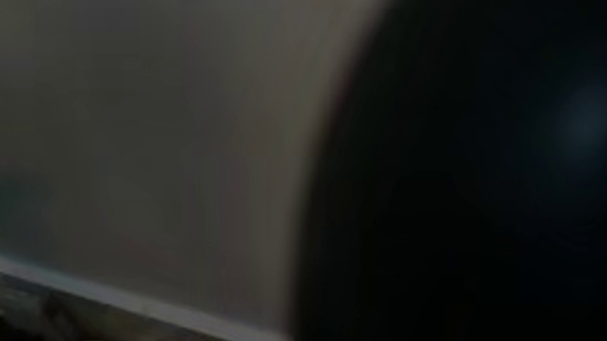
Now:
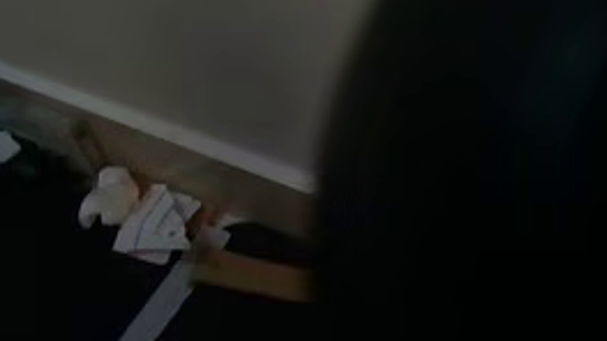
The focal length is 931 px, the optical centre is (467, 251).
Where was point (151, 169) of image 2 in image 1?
[128, 337]
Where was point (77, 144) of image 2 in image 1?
[50, 321]
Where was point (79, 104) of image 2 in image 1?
[47, 284]
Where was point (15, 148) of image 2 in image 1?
out of view
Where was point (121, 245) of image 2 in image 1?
out of view
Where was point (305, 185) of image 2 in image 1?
out of view
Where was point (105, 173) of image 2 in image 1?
out of view
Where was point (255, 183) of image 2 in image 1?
out of view
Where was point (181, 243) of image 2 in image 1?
out of view
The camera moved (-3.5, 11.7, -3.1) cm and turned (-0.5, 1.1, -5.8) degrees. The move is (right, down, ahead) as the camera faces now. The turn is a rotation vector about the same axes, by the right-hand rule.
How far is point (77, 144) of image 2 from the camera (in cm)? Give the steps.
Match in image 1: (50, 321)
Lens distortion: small
Corrected for the turn = (50, 321) rotated by (0.5, -1.1, 5.8) degrees = (24, 270)
Shift in y = 270 - 144 = 126 px
Pixels from centre = 270 - 251 = 19 px
Depth = (focal length * move down - pixels from centre * move ahead) / shift = (931 * 11.7 - 19 * (-3.1)) / 126 = (10892.7 - (-58.9)) / 126 = 10951.6 / 126 = 86.9 cm
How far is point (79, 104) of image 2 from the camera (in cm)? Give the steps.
Match in image 1: (47, 284)
Lens distortion: small
Corrected for the turn = (47, 284) rotated by (0.5, -1.1, 5.8) degrees = (25, 232)
Shift in y = 232 - 104 = 128 px
Pixels from centre = 232 - 251 = -19 px
Depth = (focal length * move down - pixels from centre * move ahead) / shift = (931 * 11.7 - (-19) * (-3.1)) / 128 = (10892.7 - 58.9) / 128 = 10833.8 / 128 = 84.6 cm
